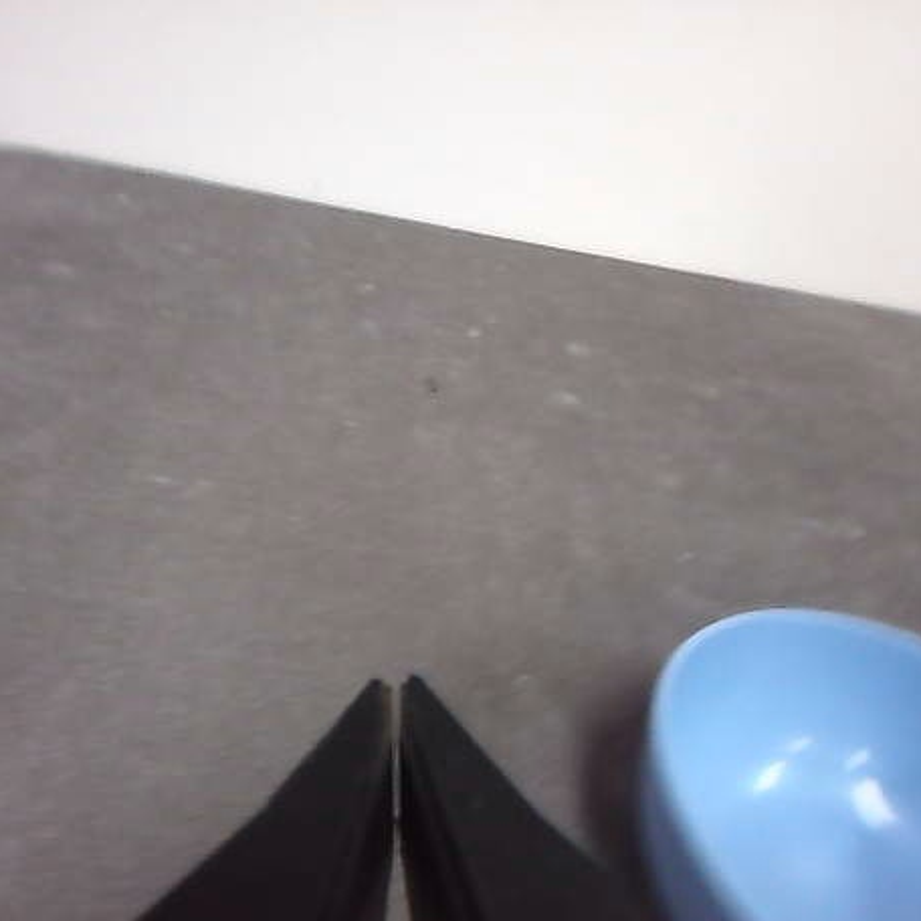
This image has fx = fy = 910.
1. gripper to the blue bowl at (843, 792): go left or go right?
right
2. If the end effector travels 2.8in straight along where it's pointed, does it stop short of the blue bowl at (843, 792)? (Y/N)
Y
3. Using the camera on my hand, how far up or down is the blue bowl at (843, 792) from where I point (inches)? Roughly is fine.
down: 4in
